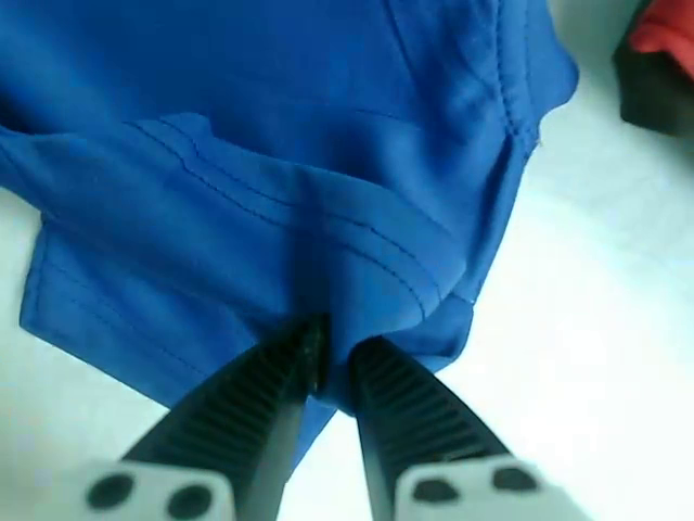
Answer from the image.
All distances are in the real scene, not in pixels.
Q: Distance from the spot at (123, 370) to the spot at (595, 197)?
A: 174 millimeters
Q: How far does the spot at (118, 493) lie from the point of view of this shot?
A: 71 millimeters
Q: Please tell me the depth of the spot at (371, 33) as seen from the camera.
A: 150 millimeters
Q: How far away from the viewer does the spot at (401, 29) sit?
A: 150 millimeters
